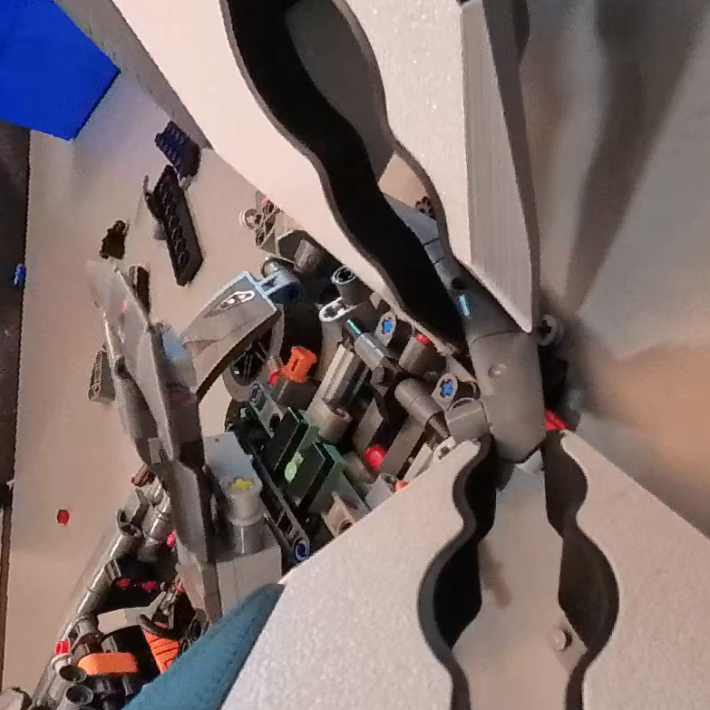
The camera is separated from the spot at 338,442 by 0.217 metres.
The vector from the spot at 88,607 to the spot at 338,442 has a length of 0.102 metres.
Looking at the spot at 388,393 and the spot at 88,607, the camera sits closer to the spot at 388,393.
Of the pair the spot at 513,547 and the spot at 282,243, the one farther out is the spot at 282,243.
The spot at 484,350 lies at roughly 0.158 metres from the camera.
